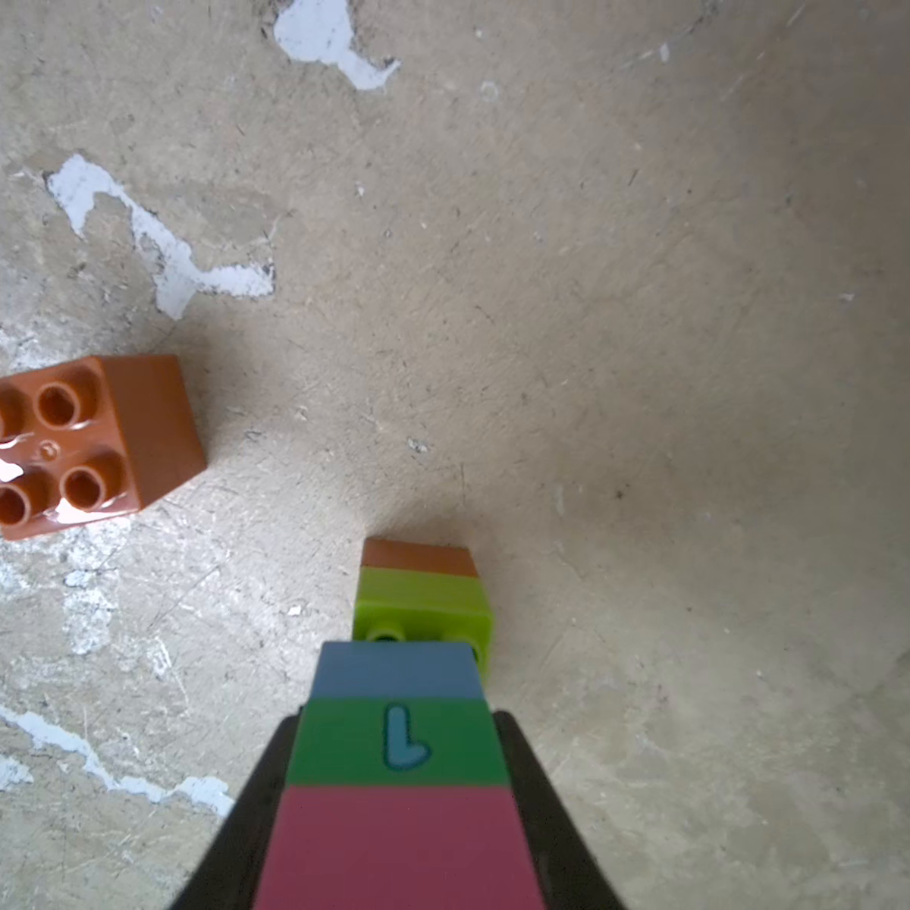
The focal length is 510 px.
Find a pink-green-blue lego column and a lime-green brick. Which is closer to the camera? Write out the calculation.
Pink-green-blue lego column: pixel (397, 836), depth ≈ 6.4 cm
Lime-green brick: pixel (423, 610), depth ≈ 11.4 cm
Depths: 6.4 < 11.4
Answer: pink-green-blue lego column
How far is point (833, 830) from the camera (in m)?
0.169
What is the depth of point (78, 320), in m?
0.140
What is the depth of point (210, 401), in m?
0.143
